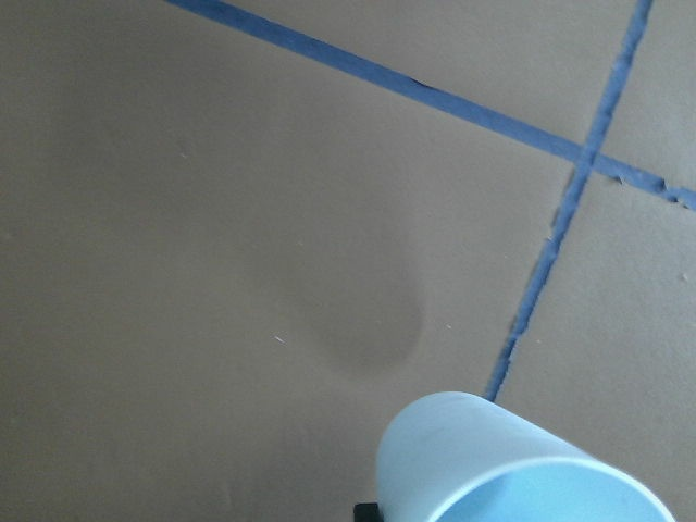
estimated depth of the surface at x=125, y=505 (cm): 26.3
distance from the surface at x=483, y=220 to the surface at x=125, y=505 (cm): 24.0
the surface at x=445, y=163 camera range (cm): 26.3
camera range to the surface at x=483, y=220 (cm): 26.8
